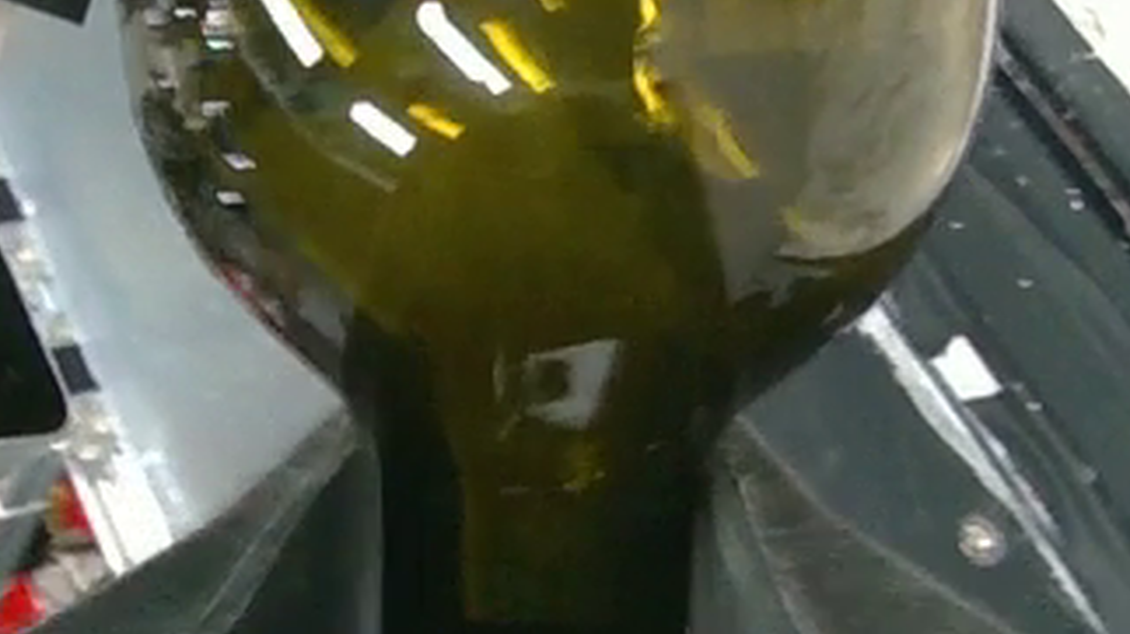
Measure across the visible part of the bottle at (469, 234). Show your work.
Physical span ≈ 6.5 cm
Endpoints: (194, 234), (914, 234)
Span in the image = 914 − 194 = 720 px
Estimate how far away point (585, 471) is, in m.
0.117
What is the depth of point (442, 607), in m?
0.119
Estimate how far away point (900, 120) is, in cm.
11.8
